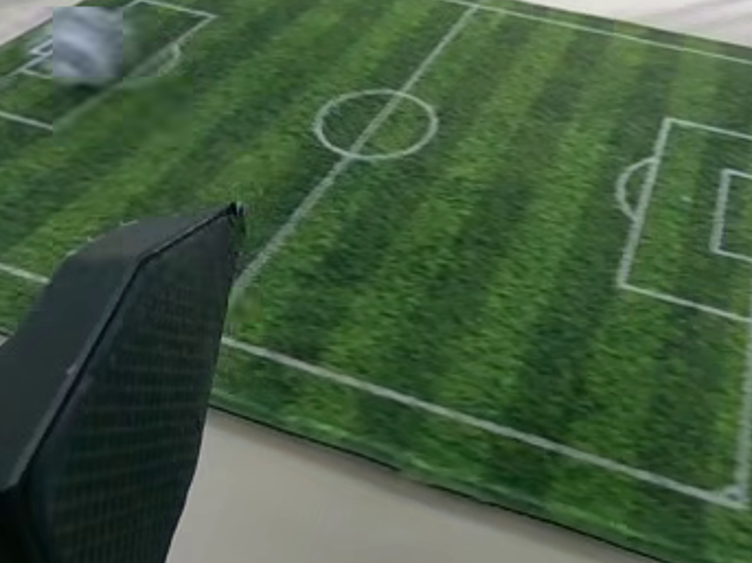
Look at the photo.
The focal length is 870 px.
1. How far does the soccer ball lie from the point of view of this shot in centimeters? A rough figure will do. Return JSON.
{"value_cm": 24}
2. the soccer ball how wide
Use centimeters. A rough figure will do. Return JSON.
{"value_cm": 2}
